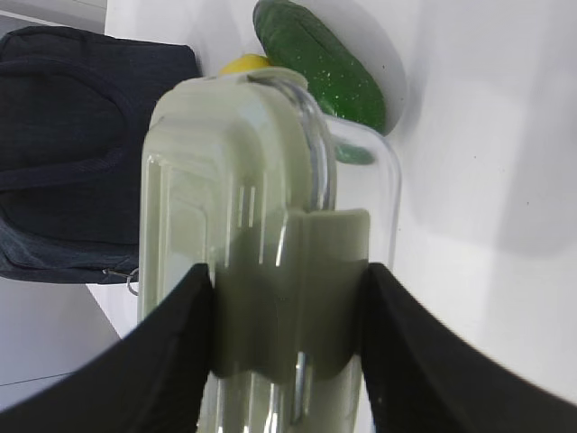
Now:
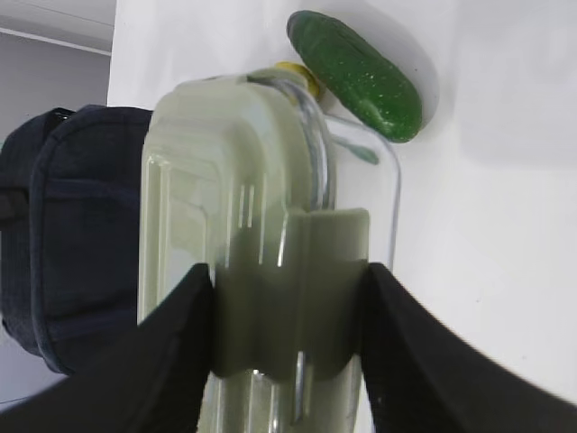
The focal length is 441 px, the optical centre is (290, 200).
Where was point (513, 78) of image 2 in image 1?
[485, 81]
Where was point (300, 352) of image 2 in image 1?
moved
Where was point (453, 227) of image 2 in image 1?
[414, 251]
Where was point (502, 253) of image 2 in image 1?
[465, 287]
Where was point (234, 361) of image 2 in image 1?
moved
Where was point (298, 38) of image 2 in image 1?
[260, 26]
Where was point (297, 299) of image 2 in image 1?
moved
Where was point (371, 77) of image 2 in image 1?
[328, 74]
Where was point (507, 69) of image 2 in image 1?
[479, 70]
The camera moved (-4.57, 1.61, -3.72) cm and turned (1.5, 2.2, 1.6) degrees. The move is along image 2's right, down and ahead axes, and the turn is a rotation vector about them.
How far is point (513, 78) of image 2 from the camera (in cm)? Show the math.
In image 1: (485, 81)
Lens distortion: small
Corrected for the turn = (485, 81) rotated by (-1.5, -2.2, -1.6) degrees = (461, 90)
Shift in x = 461 - 513 = -52 px
Pixels from centre = 461 - 290 = 171 px
Depth = (focal length * move right - pixels from centre * move ahead) / shift = (441 * (-4.57) - 171 * (-3.72)) / (-52) = (-2015.37 - (-636.12)) / (-52) = -1379.25 / (-52) = 26.5 cm
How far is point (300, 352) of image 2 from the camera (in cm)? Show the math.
In image 1: it moved, so can't triangulate
Depth by eye: about 10.4 cm
